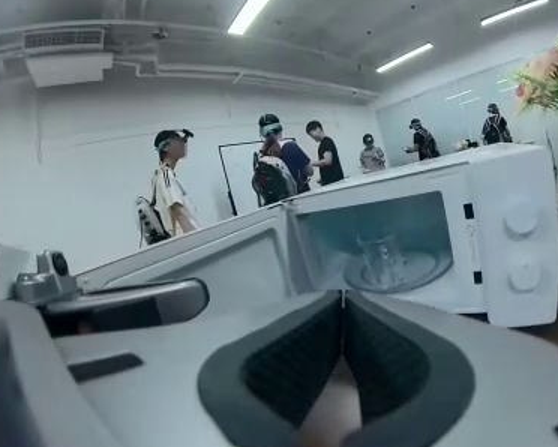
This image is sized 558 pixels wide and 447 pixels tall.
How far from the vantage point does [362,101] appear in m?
4.982

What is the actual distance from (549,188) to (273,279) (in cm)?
45.5

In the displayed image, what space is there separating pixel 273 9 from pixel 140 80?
7.524 feet

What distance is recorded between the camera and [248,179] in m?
3.003

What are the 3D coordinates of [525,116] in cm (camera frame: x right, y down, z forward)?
(469.4, -193.6, 237.9)

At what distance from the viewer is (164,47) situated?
8.356 ft

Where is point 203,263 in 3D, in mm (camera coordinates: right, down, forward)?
(-119, 63, 368)

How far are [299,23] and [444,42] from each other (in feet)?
10.990

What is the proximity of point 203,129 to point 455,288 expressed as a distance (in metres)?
3.650

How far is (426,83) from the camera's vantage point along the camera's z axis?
3825mm

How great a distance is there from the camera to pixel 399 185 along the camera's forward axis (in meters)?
0.294

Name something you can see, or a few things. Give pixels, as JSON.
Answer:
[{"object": "clear glass cup", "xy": [383, 251]}]

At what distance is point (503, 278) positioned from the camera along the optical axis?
0.207 metres

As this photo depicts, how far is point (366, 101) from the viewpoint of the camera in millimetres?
5076

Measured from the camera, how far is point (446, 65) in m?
3.303

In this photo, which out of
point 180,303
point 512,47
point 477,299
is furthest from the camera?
point 512,47

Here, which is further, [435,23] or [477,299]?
[435,23]

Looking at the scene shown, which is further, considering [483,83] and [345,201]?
[483,83]
